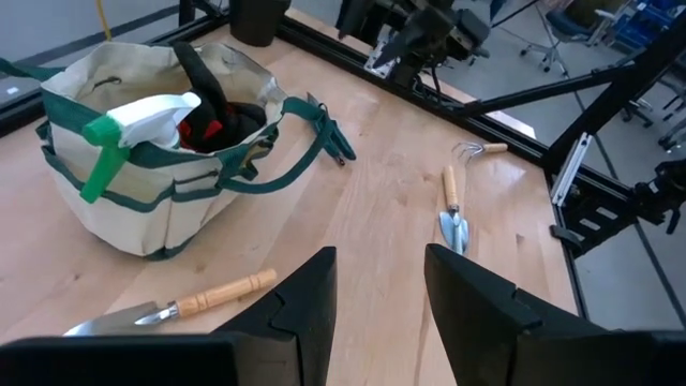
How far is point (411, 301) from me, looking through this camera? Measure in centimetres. 39.8 cm.
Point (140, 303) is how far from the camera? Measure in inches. 11.8 in.
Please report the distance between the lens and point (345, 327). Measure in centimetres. 35.0 cm.
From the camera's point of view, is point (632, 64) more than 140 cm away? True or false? False.
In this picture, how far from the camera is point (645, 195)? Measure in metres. 0.729 m.
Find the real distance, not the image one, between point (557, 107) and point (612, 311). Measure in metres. 2.269 m.
